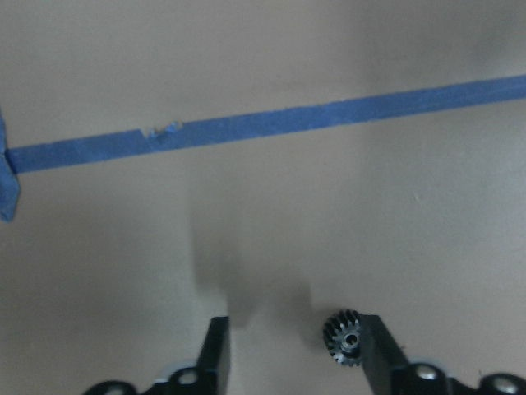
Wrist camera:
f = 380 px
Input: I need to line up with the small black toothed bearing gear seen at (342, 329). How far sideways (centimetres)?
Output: Should be 2.1 centimetres to the right.
